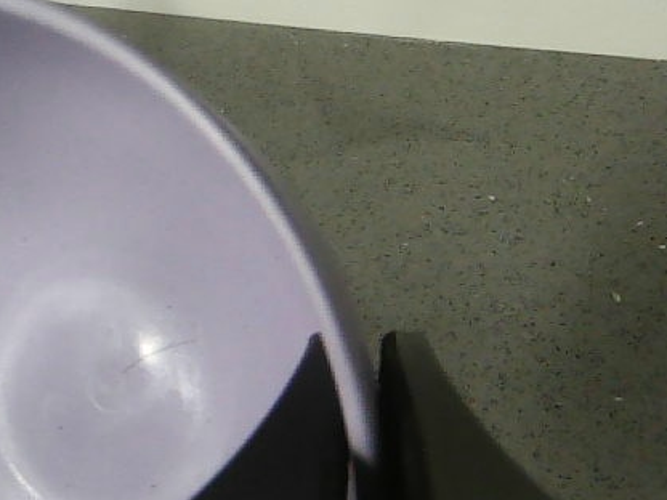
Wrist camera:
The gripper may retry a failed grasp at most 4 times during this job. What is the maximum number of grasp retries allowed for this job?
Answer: The gripper may retry a failed grasp up to 4 times.
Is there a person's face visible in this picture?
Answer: No, there is no face in the picture.
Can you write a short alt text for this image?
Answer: A pale purple, round dish-like object close to the camera, above a dark speckled surface.
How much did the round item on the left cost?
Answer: Can't tell from the photo.
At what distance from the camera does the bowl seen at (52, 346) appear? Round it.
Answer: around 16 centimeters
